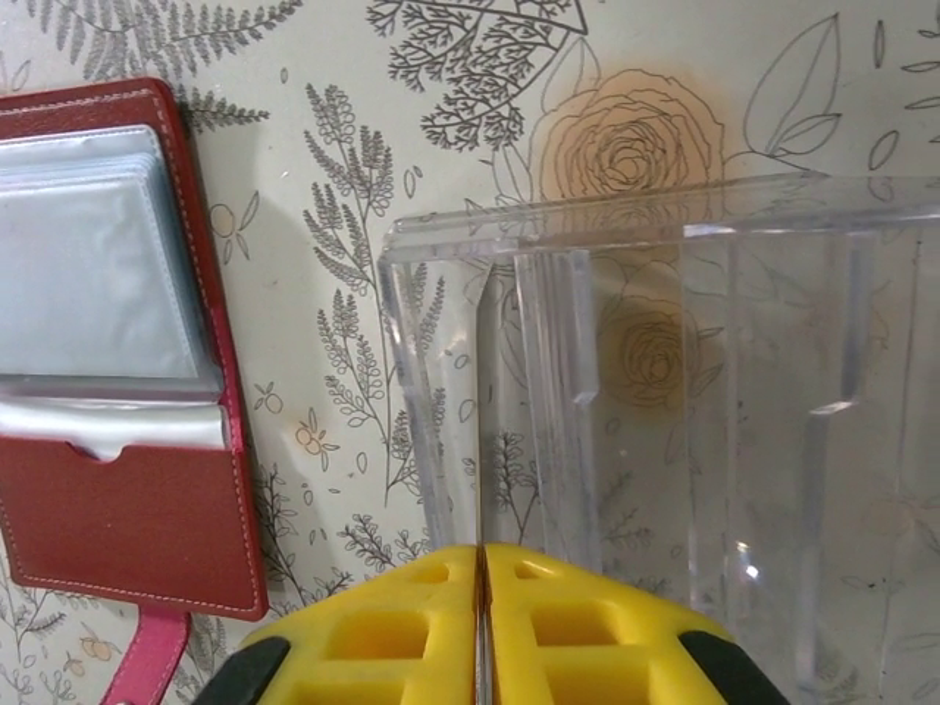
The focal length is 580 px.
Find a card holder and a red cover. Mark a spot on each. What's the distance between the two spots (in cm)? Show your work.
Card holder: pixel (125, 481), depth: about 18.0 cm
Red cover: pixel (152, 528), depth: about 18.2 cm
Gap in the image plane: about 1.7 cm
Depth gap = 18.2 - 18.0 = 0.2 cm
Distance = sqrt(gap in the image plane^2 + depth gap^2) = sqrt(1.7^2 + 0.2^2) = 1.7 cm
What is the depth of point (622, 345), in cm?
13.3
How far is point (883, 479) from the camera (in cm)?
12.7
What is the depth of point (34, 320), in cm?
16.2
